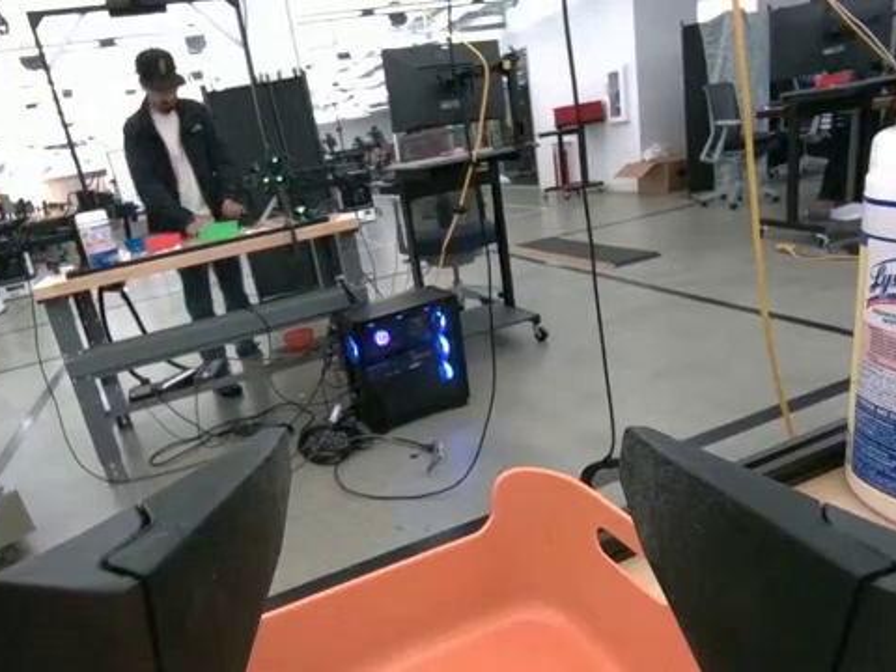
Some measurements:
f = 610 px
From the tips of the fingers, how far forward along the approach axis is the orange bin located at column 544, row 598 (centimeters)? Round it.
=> 15 cm
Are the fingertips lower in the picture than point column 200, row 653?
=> No
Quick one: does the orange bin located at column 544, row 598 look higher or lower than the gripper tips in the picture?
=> Lower
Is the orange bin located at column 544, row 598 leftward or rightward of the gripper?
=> Right
